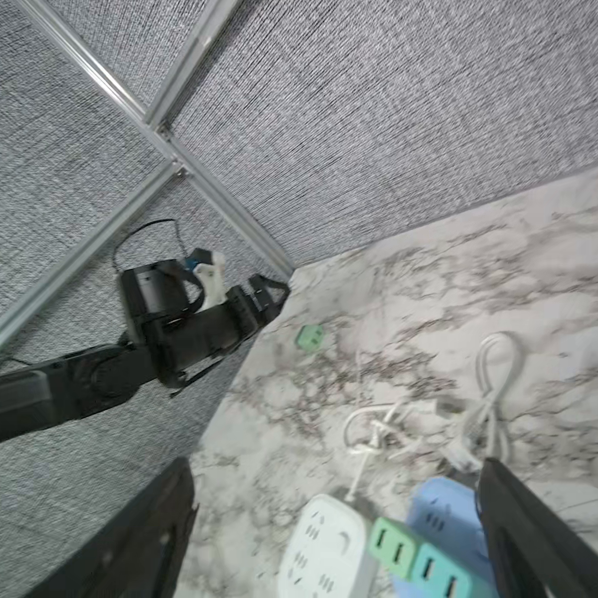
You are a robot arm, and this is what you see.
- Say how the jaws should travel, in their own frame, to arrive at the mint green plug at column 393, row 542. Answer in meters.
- Right by 0.041m; down by 0.193m; forward by 0.089m
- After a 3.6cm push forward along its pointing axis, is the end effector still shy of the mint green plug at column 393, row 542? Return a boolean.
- True
